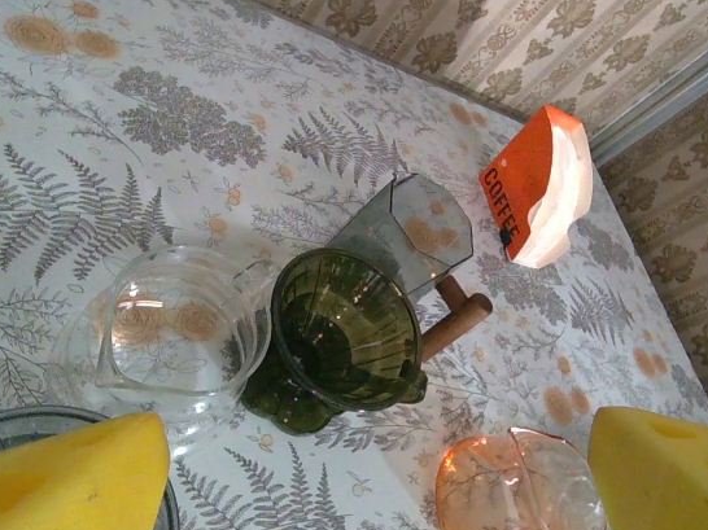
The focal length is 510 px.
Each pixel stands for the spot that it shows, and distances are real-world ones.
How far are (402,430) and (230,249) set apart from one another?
19.2 centimetres

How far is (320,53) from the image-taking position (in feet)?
1.901

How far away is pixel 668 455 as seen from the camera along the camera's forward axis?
2.75 inches

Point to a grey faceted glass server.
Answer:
(410, 228)

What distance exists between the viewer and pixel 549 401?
503 millimetres

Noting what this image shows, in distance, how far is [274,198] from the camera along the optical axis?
0.433 metres

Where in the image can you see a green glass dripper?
[345,332]

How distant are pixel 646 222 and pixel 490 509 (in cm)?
68.1

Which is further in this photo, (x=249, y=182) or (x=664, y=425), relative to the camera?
(x=249, y=182)

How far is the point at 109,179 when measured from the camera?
358 millimetres

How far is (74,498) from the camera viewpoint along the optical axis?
69 mm

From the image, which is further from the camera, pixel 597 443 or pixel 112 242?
pixel 112 242

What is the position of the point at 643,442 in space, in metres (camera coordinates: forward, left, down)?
(0.076, -0.044, 0.027)

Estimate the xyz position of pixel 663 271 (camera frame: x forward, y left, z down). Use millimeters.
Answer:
(825, -518, 11)

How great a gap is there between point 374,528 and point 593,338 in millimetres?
390

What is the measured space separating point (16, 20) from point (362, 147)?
31.2cm

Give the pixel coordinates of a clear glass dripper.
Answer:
[177, 325]

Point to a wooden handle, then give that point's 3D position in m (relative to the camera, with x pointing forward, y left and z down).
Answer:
(455, 319), at (0.378, -0.076, 0.041)

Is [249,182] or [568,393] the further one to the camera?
[568,393]

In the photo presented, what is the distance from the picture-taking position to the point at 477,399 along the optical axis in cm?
45.1

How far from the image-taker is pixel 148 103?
40.9 cm
